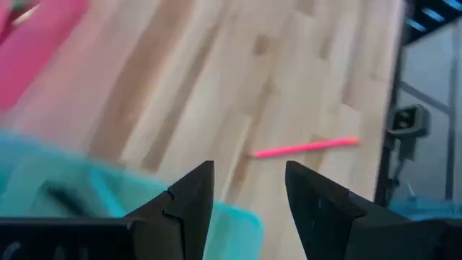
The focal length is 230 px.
What lateral and vertical jog brings the TCP onto the line toward the teal bin at (112, 191) in centimetres? Roughly is fine. -> 14 cm left, 9 cm down
Which way should I jog the tool to line it up with the pink pencil at (350, 141), left or right? -> Right
How much farther forward along the approach axis is the teal bin at (112, 191) than the fingertips in centimetres? Roughly is fine. -> 12 cm
How much approach distance remains between the fingertips and the pink pencil at (350, 141) in centimetres? Roughly is fine. -> 24 cm
